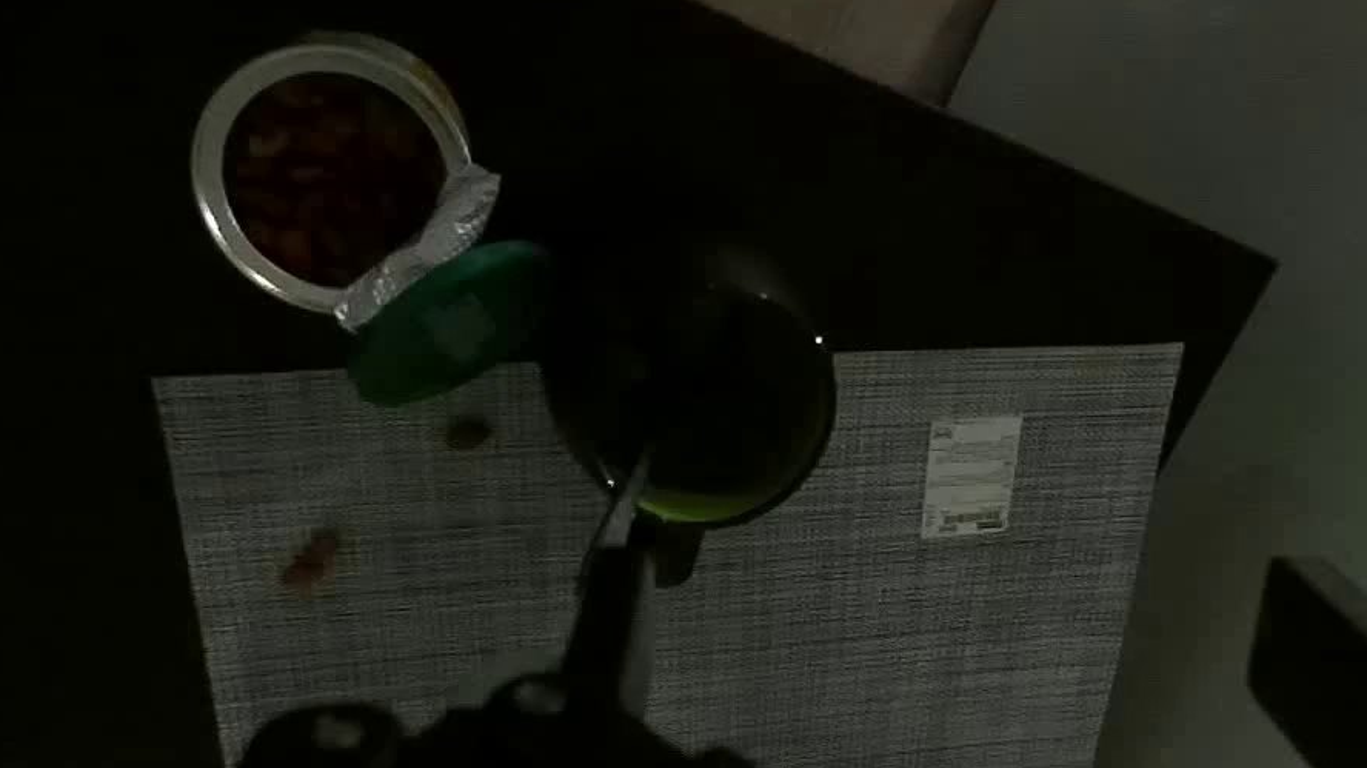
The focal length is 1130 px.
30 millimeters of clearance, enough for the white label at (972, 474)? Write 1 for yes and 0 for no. 0
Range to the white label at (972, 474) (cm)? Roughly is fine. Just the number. 54
